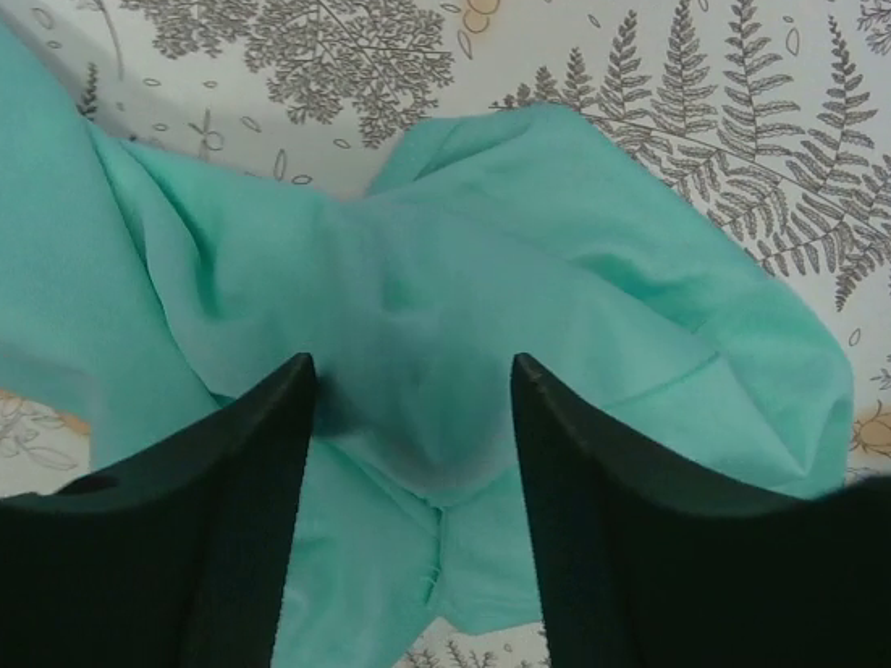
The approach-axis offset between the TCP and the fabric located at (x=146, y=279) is 0.04 meters.
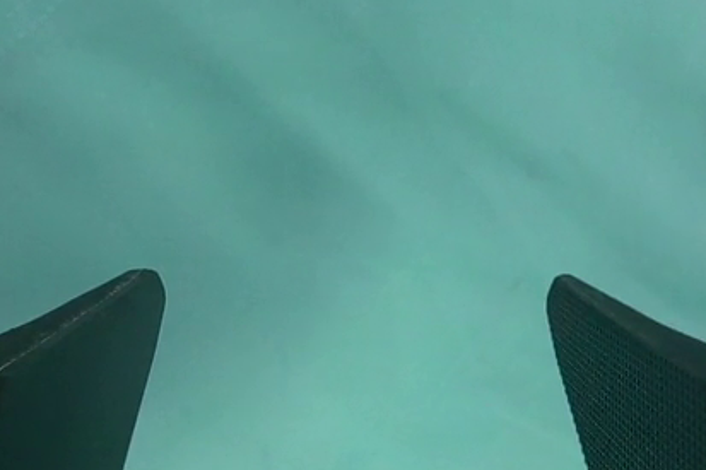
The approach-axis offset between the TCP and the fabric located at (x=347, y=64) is 0.09 meters.
